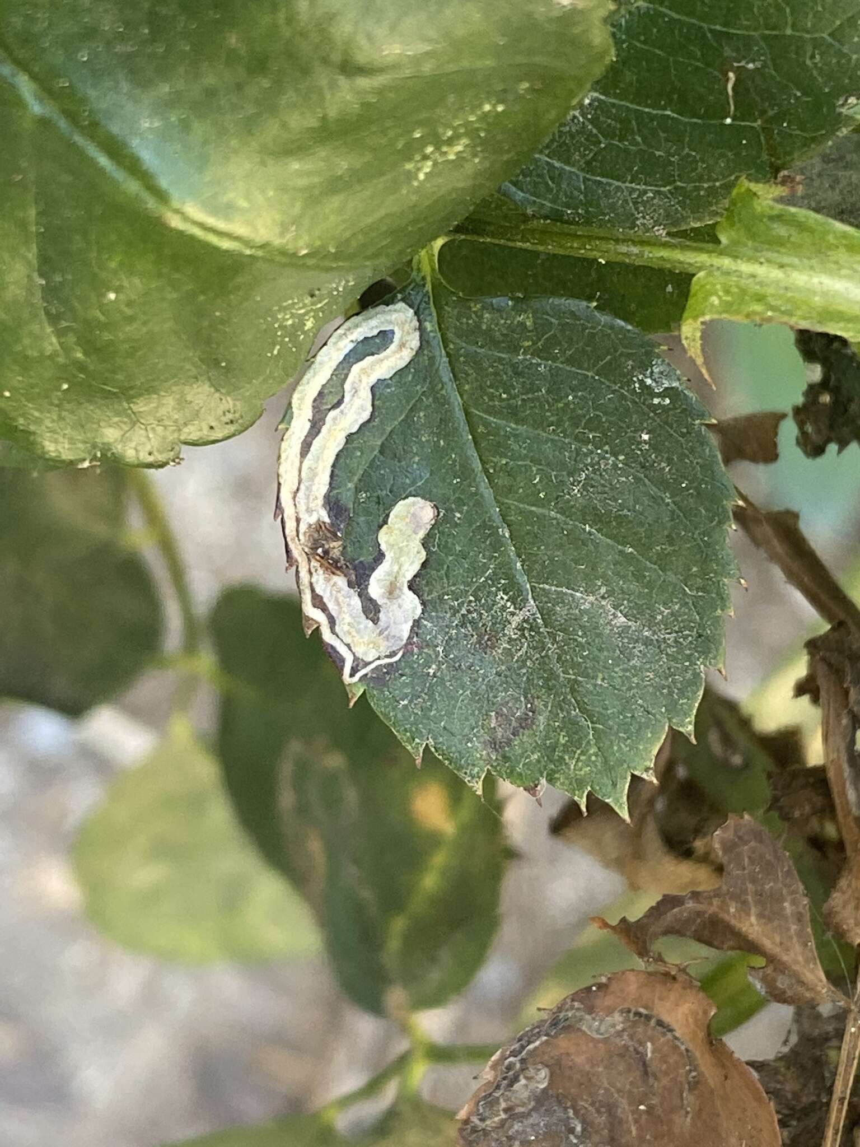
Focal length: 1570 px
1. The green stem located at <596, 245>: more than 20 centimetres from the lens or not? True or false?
False
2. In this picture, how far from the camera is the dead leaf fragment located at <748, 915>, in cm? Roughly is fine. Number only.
10
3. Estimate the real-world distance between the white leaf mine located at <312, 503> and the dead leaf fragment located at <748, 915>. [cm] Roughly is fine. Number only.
4
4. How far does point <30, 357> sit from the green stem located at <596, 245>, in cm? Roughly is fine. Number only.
3
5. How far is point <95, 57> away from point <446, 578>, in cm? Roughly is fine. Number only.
4
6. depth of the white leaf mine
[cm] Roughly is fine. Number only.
9
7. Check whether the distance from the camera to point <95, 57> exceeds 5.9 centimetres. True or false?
True
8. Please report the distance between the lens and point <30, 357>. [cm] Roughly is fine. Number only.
8
